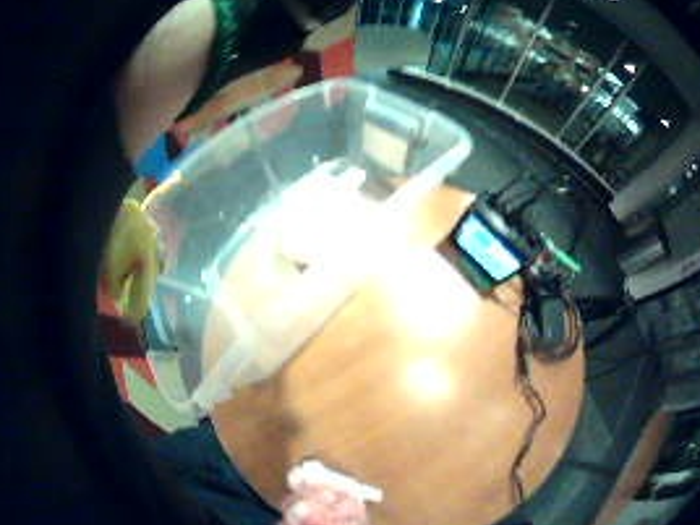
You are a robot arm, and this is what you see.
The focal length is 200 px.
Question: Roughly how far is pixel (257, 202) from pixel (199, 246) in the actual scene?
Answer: Close to 0.117 meters.

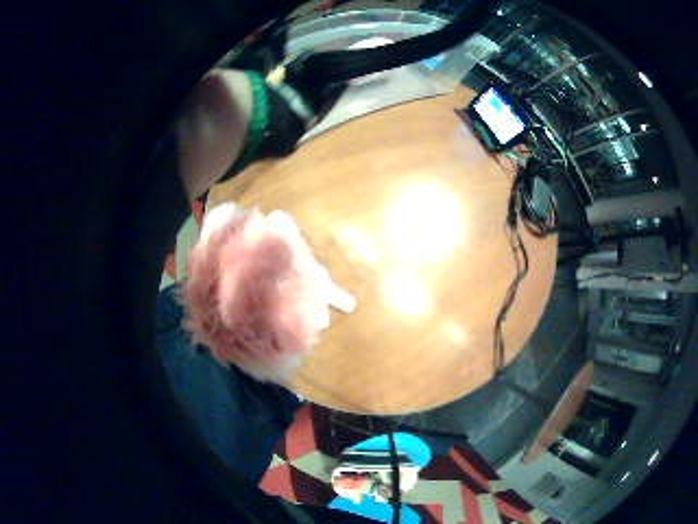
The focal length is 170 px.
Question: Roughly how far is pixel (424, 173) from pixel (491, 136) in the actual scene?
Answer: Close to 0.195 meters.

